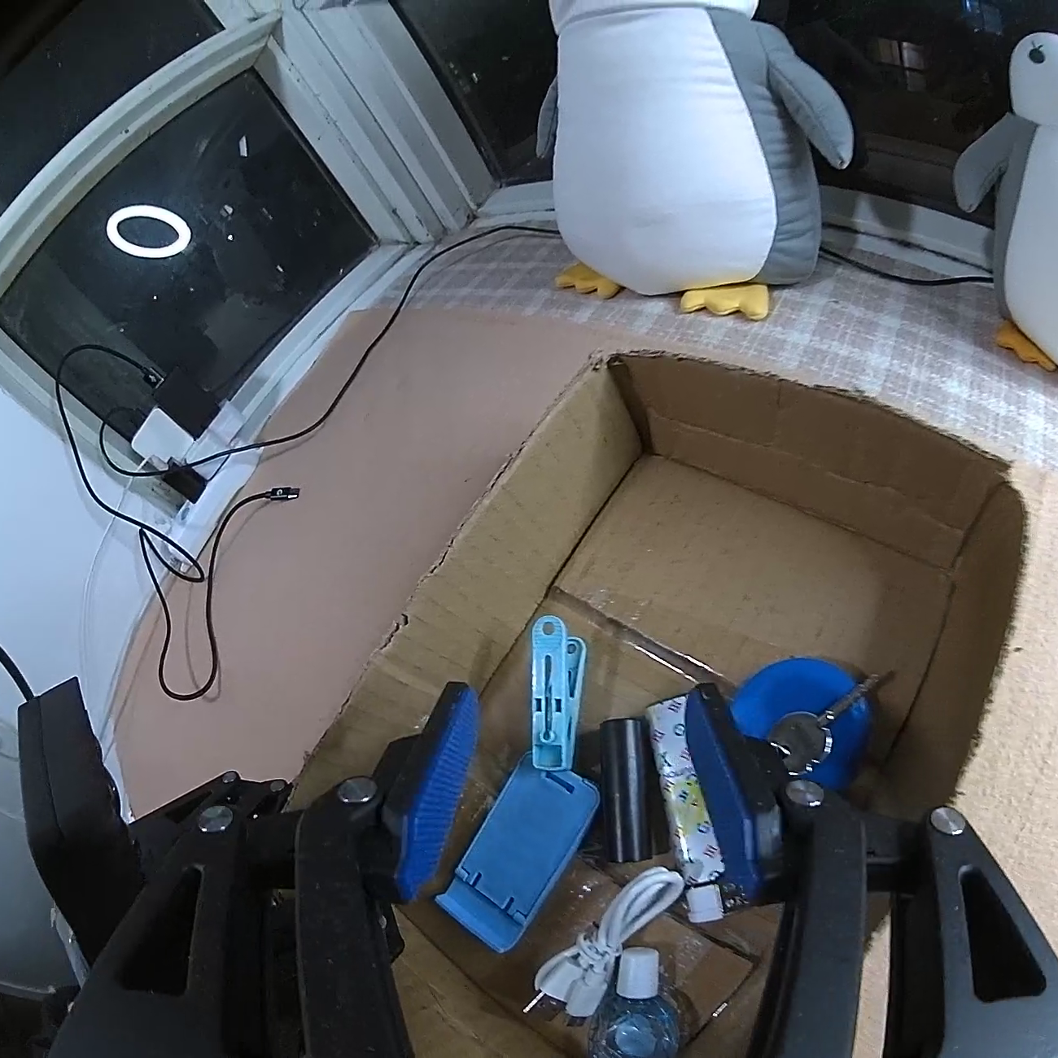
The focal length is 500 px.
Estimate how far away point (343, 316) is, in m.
0.448
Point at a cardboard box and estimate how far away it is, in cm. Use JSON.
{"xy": [985, 570], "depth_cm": 12.2}
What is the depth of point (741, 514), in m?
0.202
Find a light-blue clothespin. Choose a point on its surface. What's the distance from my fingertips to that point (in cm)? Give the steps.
Where the fingertips would meet: pixel (583, 703), depth ~ 12.9 cm
Light-blue clothespin: pixel (555, 702), depth ~ 17.3 cm
Ahead = object depth - fingertip depth = 17.3 - 12.9 = 4.4 cm
Right of the fingertips ~ -1.0 cm
Down from the fingertips ~ 1.2 cm
Total distance = sqrt(ahead**2 + right**2 + down**2) = sqrt(4.4**2 + (-1.0)**2 + 1.2**2) = 4.7 cm
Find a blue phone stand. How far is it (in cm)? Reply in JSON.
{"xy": [525, 847], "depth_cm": 16.4}
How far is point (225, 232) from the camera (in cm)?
33.0
